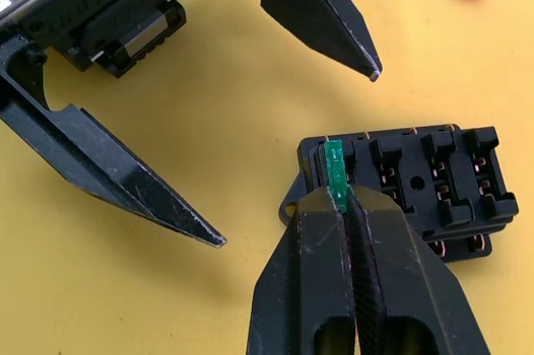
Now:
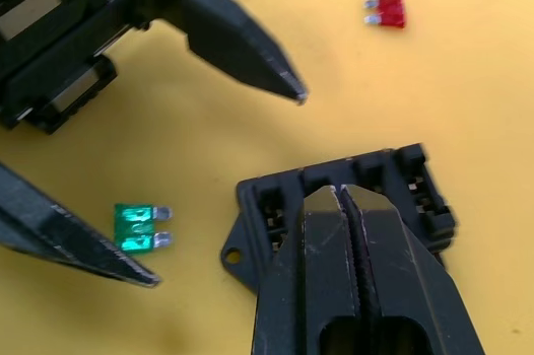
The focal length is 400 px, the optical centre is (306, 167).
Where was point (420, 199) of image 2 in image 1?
[481, 181]
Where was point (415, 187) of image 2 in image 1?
[478, 169]
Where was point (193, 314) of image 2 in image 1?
[253, 268]
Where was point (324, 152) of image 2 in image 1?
[385, 121]
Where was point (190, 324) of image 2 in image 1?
[250, 276]
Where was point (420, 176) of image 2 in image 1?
[484, 159]
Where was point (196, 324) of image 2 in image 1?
[255, 276]
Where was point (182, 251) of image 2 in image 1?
[244, 206]
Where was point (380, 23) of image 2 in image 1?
out of view
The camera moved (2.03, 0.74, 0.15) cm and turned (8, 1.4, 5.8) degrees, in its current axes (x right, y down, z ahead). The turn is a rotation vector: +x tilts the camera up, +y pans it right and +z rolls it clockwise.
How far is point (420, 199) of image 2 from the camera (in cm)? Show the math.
In image 1: (481, 181)
Lens distortion: small
Without the rotation = (481, 181) rotated by (-8, -1.4, -5.8) degrees = (475, 220)
Disparity in x = 475 - 420 = 55 px
Pixels from centre = 475 - 306 = 169 px
Depth = (focal length · move right - pixels from centre · move ahead) / disparity = (400 · 2.03 - 169 · 0.15) / 55 = (812 - 25.35) / 55 = 786.65 / 55 = 14.3 cm
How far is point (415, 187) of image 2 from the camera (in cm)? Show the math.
In image 1: (478, 169)
Lens distortion: small
Without the rotation = (478, 169) rotated by (-8, -1.4, -5.8) degrees = (470, 208)
Disparity in x = 470 - 415 = 55 px
Pixels from centre = 470 - 306 = 164 px
Depth = (focal length · move right - pixels from centre · move ahead) / disparity = (400 · 2.03 - 164 · 0.15) / 55 = (812 - 24.6) / 55 = 787.4 / 55 = 14.3 cm
